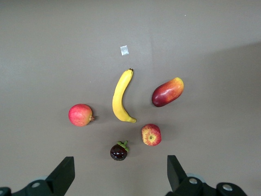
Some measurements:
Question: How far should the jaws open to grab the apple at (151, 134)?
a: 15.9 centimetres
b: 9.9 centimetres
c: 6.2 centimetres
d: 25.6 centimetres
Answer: c

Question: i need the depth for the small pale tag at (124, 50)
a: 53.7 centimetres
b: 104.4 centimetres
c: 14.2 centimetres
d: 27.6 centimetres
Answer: a

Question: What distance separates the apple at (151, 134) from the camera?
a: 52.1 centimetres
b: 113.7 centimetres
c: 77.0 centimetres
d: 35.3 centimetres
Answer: a

